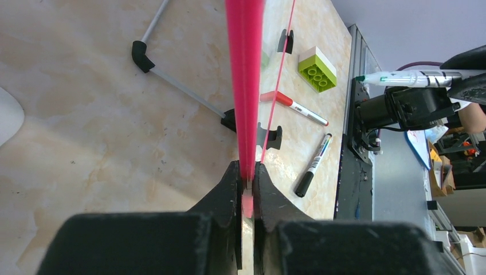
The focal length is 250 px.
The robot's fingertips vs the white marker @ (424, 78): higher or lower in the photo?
lower
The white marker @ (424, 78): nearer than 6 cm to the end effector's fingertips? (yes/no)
no
